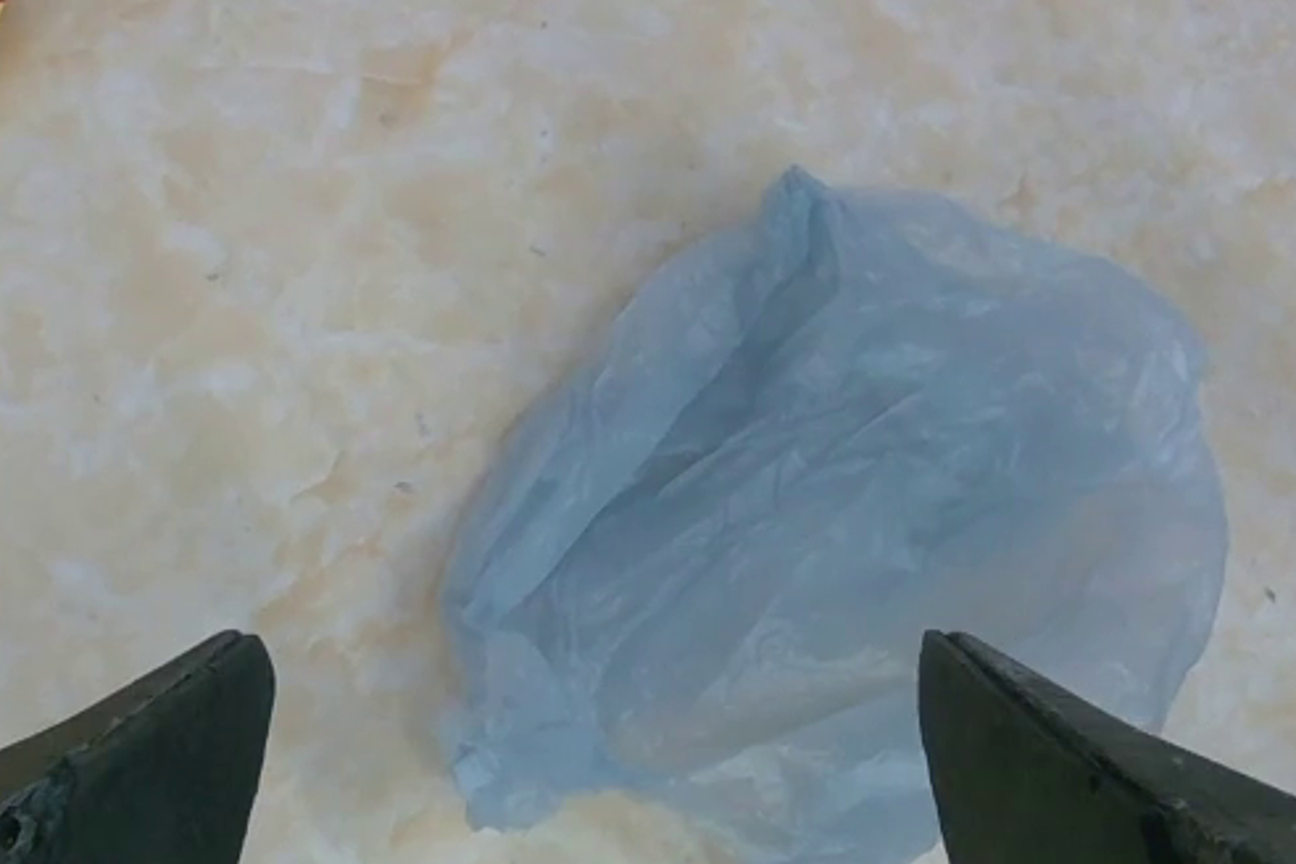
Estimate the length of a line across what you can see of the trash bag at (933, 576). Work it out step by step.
Real size ≈ 26.2 cm
Edge pixels: (506, 451), (1196, 654)
Size in pixels = √((1196 − 506)² + (654 − 451)²) = 719 px
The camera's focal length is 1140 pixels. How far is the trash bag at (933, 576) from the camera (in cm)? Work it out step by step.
Distance = focal length × real size / size in pixels = 1140 × 26.2 / 719 = 41.5 cm
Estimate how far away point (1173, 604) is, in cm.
41.3
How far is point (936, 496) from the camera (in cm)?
41.4
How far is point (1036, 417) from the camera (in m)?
0.421
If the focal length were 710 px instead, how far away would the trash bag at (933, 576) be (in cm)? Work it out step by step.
Distance = focal length × real size / size in pixels = 710 × 26.2 / 719 = 25.9 cm
